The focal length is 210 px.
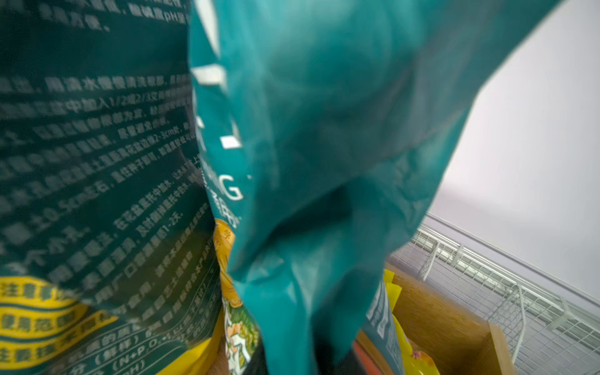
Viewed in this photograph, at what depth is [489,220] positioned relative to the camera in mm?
342

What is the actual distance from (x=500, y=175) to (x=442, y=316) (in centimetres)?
23.6

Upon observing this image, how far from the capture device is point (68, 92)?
78 millimetres

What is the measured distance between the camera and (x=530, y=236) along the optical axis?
1.031 ft

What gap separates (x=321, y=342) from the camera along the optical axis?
0.201ft

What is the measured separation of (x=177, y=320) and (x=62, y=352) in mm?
42

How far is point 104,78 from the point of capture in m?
0.09

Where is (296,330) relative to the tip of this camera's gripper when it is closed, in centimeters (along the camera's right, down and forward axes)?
(-0.2, -1.0, -3.3)

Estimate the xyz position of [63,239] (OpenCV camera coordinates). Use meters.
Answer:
(-0.084, 0.019, 0.074)

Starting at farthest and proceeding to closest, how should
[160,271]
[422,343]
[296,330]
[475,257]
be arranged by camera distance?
[475,257] > [422,343] > [160,271] > [296,330]

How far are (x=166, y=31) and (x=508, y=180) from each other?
44.5 centimetres

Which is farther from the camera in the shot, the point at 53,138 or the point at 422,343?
the point at 422,343

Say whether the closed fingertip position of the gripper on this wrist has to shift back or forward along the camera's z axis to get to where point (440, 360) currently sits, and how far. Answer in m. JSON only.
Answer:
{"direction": "forward", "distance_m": 0.134}

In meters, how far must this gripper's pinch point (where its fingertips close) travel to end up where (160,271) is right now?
0.07

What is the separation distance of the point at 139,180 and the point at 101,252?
34 millimetres

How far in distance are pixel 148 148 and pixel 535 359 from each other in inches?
22.75

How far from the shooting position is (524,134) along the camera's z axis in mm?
300

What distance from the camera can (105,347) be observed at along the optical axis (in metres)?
0.10

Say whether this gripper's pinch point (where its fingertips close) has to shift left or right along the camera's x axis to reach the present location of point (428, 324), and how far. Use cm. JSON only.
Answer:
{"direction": "right", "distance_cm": 14.0}

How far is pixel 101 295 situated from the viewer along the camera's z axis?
0.271ft

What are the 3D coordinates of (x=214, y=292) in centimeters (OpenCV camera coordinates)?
(-5.9, 7.0, 14.4)

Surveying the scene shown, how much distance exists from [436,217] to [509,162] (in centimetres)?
13.0

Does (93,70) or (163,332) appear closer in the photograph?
(93,70)

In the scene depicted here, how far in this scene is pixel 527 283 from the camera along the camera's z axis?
1.024 feet

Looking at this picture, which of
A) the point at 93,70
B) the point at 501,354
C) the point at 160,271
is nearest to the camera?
the point at 93,70

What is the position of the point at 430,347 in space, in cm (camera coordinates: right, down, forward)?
(14.4, 17.0, 23.4)

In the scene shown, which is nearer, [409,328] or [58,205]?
[58,205]
